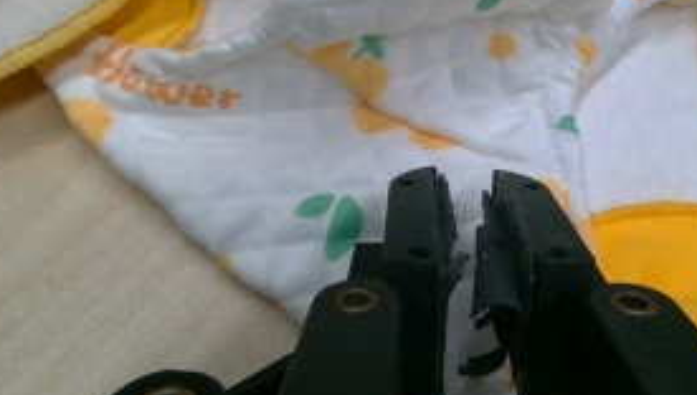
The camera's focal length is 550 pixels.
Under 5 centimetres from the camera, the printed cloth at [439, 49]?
no
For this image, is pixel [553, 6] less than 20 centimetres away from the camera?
yes
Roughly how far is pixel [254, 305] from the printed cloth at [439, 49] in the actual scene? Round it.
about 6 centimetres
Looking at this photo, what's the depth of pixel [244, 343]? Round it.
about 10 centimetres
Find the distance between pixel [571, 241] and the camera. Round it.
about 7 centimetres
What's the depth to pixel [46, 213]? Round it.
about 11 centimetres
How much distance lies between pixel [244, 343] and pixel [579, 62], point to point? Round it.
about 9 centimetres
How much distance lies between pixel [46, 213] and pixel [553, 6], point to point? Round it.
about 11 centimetres
